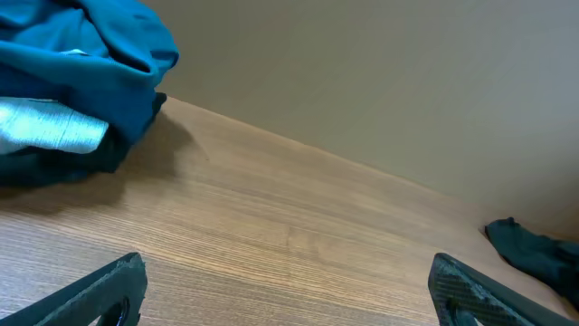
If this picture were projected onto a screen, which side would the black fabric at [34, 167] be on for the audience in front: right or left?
Left
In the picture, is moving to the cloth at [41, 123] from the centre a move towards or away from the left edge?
Towards
